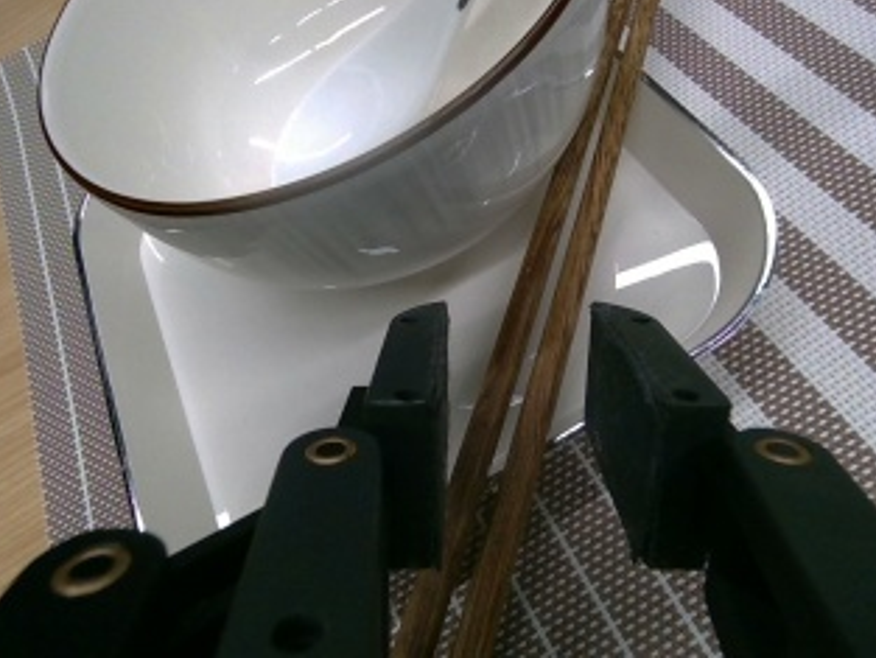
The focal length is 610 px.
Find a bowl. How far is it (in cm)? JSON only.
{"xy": [317, 130], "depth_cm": 15.8}
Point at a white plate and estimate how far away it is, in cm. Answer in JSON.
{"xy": [239, 357], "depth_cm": 16.3}
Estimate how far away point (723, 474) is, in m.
0.070
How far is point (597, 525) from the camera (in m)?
0.124
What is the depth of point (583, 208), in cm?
13.9
